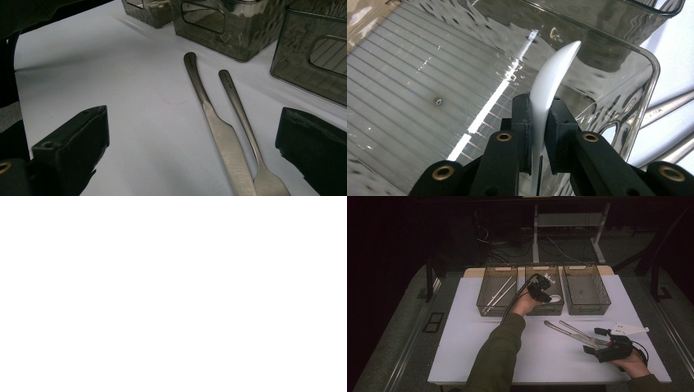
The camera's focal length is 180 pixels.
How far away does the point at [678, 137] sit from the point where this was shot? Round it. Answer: Looking through the camera, the point at [678, 137] is about 16 centimeters away.
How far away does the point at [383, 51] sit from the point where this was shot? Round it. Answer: Looking through the camera, the point at [383, 51] is about 18 centimeters away.
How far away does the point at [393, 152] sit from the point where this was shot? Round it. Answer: Looking through the camera, the point at [393, 152] is about 15 centimeters away.
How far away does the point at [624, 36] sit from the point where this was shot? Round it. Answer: Looking through the camera, the point at [624, 36] is about 13 centimeters away.
